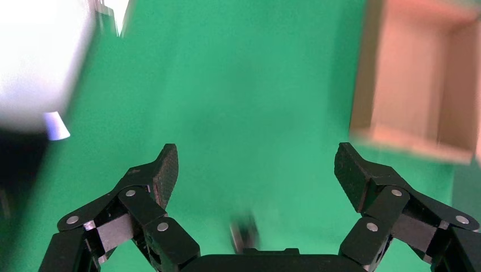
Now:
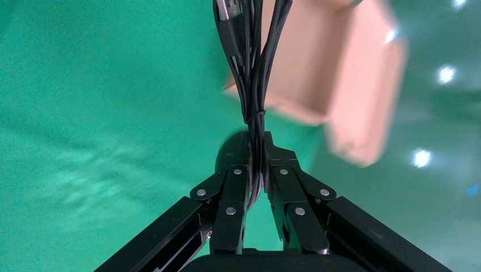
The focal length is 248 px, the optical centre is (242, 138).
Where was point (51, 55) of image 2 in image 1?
[177, 108]
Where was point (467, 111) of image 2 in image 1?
out of view
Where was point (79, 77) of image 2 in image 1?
[202, 126]
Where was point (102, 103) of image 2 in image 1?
[225, 148]
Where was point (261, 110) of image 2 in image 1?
moved
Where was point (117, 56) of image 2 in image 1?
[233, 98]
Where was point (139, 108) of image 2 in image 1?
[259, 148]
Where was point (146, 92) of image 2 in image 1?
[264, 130]
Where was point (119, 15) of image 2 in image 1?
[231, 56]
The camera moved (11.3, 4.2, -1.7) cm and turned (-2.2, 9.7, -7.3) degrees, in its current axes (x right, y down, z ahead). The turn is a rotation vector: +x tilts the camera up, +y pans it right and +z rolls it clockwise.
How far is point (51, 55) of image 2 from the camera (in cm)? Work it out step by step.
Same point in image 1: (177, 108)
Lens distortion: small
Corrected for the turn = (177, 108) rotated by (2.2, -9.7, 7.3) degrees = (135, 85)
Parallax in x = 135 − 51 = 84 px
Pixels from centre = 135 − 242 = -107 px
Depth = (focal length × move right − pixels from centre × move ahead) / parallax = (248 × 11.3 − (-107) × (-1.7)) / 84 = (2802.4 − 181.9) / 84 = 2620.5 / 84 = 31.2 cm
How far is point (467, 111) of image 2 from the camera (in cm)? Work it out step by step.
Same point in image 1: out of view, so can't triangulate
Depth ≈ 68.0 cm
